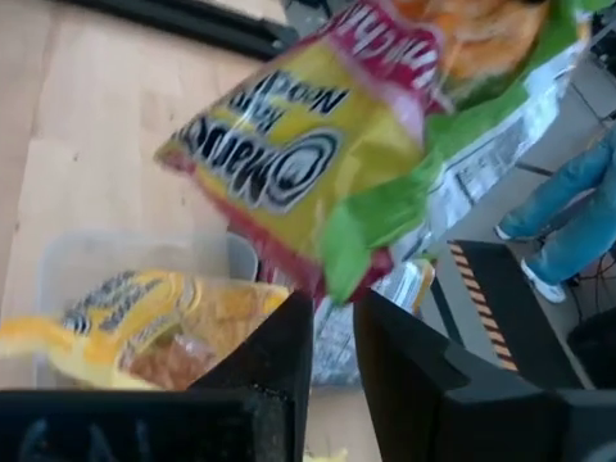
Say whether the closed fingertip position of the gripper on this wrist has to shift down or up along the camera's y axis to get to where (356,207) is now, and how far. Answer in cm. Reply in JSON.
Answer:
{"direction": "up", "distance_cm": 2.6}

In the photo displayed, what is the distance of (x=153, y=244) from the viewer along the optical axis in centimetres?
35.1

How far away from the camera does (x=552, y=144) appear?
129.54 inches

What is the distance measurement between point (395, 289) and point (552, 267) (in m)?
2.249

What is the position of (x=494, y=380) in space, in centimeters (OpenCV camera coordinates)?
(2.7, 2.2, 6.1)

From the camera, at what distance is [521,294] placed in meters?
2.118

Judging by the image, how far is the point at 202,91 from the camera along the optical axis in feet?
1.596

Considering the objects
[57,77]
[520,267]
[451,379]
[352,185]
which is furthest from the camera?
[520,267]

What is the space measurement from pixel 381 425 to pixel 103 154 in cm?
37.1

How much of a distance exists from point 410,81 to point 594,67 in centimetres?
600.2

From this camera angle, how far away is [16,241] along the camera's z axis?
29.7 centimetres

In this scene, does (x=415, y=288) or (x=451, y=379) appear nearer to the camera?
(x=451, y=379)

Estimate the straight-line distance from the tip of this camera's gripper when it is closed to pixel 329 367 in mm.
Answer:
217

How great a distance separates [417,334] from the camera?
0.254ft

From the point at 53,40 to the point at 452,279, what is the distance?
1820 millimetres

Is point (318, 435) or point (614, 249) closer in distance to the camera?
point (318, 435)

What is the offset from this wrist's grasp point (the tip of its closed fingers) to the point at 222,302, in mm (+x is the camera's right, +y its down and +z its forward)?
(-57, 23, 137)

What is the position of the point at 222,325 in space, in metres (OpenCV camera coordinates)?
(-0.047, 0.052, 0.228)

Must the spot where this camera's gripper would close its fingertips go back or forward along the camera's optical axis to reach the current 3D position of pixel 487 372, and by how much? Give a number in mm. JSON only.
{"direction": "back", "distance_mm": 46}

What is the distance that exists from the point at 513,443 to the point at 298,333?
0.041 meters

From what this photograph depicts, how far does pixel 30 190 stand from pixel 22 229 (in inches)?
1.44

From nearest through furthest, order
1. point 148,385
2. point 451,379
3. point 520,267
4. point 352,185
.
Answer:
point 451,379
point 352,185
point 148,385
point 520,267

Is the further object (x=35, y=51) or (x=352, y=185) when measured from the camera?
(x=35, y=51)

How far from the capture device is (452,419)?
5.6 cm

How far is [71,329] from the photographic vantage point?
0.630 ft

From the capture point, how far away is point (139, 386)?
0.178 metres

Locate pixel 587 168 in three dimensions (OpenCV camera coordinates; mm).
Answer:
(1319, -294, 2014)
